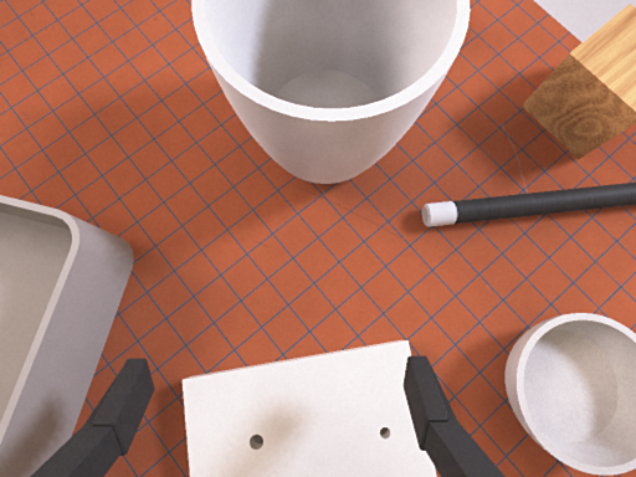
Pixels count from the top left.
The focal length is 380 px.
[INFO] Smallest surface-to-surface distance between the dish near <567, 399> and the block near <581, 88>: 7.8 centimetres
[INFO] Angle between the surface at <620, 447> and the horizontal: 79 degrees
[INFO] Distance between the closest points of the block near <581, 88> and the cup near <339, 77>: 6.2 centimetres
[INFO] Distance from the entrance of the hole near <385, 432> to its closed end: 0.7 centimetres
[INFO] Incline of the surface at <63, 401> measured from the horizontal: 90 degrees
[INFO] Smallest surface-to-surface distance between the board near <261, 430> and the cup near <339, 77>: 7.2 centimetres
